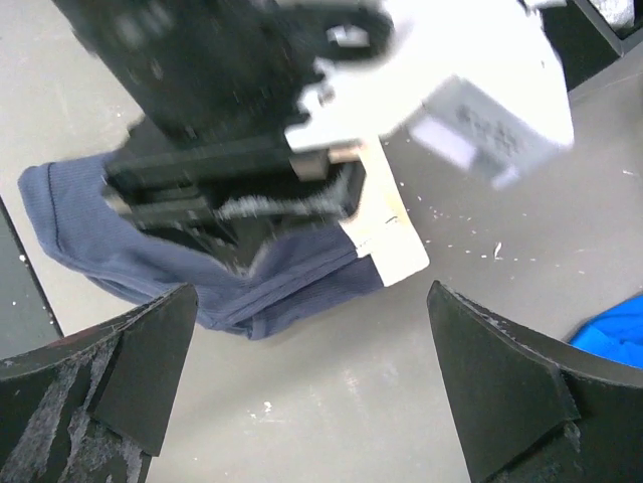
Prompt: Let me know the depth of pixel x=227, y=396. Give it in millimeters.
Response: Pixel x=227, y=396 sits about 281 mm away.

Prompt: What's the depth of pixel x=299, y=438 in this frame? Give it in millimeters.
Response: The camera is 280 mm from pixel x=299, y=438.

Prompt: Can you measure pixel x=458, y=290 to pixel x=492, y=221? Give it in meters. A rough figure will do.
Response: Roughly 0.05 m.

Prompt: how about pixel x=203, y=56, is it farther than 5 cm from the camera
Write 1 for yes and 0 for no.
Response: 1

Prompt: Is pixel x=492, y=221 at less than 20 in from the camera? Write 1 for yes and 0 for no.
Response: 1

